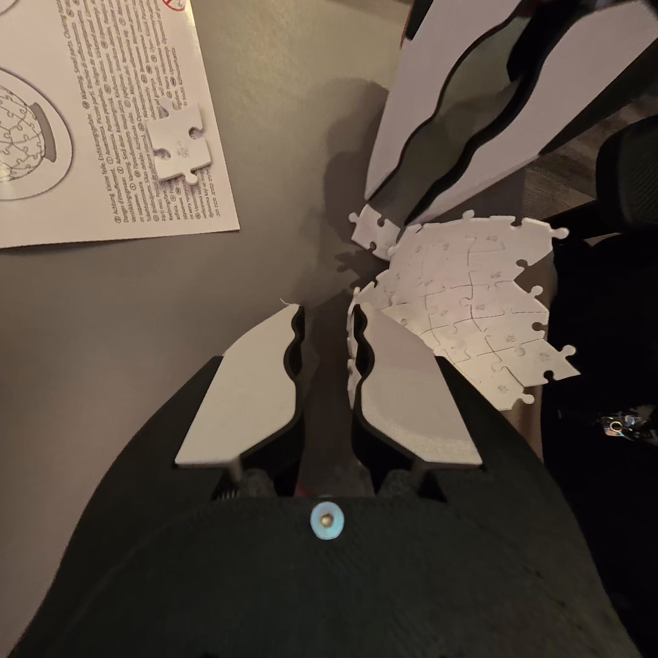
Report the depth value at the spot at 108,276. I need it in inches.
~5.1 inches
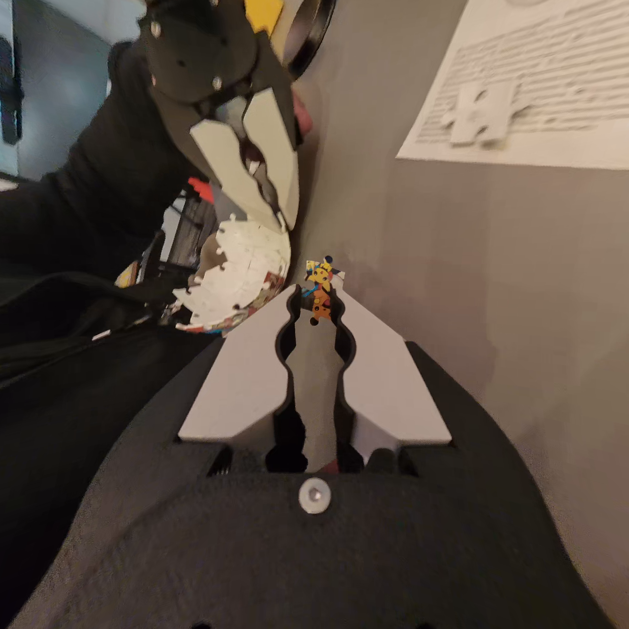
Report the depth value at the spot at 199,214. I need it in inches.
~149.5 inches
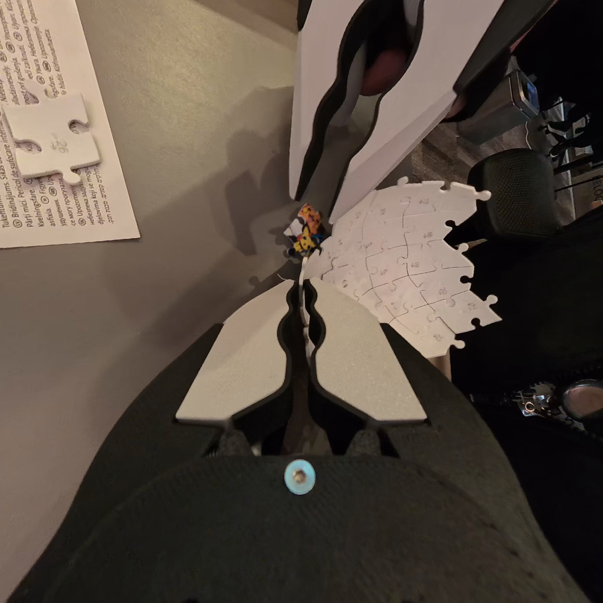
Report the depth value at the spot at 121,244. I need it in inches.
~4.5 inches
